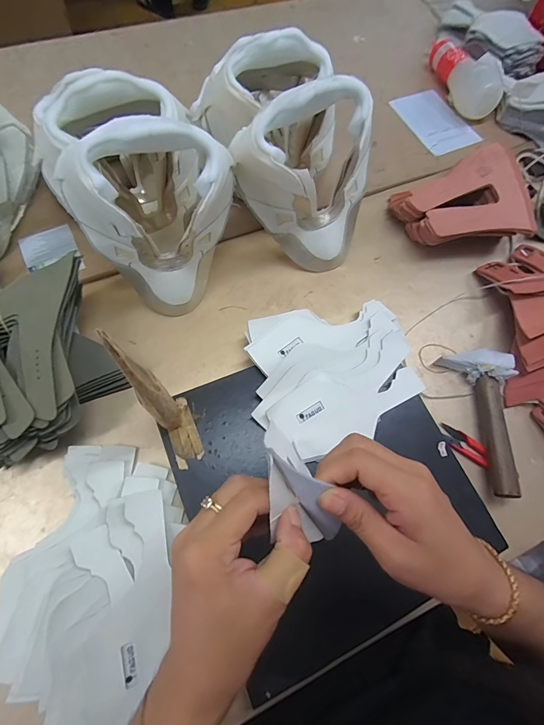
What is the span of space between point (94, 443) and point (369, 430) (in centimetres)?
31.8

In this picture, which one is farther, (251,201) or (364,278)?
(364,278)

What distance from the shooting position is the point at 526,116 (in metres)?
0.608

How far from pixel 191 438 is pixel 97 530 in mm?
127

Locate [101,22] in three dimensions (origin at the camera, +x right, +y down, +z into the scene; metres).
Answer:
(-0.881, -1.754, 1.836)

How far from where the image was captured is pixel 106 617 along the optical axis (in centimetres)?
33.4

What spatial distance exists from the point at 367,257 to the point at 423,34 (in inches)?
21.38

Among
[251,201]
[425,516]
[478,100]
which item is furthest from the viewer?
[478,100]

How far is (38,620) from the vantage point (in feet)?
1.065

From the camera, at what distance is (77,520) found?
368 mm

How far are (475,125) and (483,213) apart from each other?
273 mm

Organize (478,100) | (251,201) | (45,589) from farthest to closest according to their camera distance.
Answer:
(478,100) → (251,201) → (45,589)

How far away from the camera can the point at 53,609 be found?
0.329 m

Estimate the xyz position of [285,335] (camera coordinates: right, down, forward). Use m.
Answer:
(0.016, -0.033, 0.444)

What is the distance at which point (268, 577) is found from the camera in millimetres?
193

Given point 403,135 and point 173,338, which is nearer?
point 173,338

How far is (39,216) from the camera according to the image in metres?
0.519

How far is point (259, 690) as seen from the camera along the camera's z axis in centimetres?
32.7

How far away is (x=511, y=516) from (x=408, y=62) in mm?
808

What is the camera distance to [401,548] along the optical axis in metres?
0.210

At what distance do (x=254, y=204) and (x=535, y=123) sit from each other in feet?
1.749

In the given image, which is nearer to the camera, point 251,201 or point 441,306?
point 251,201

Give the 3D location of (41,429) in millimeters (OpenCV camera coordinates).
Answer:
(-230, 67, 356)
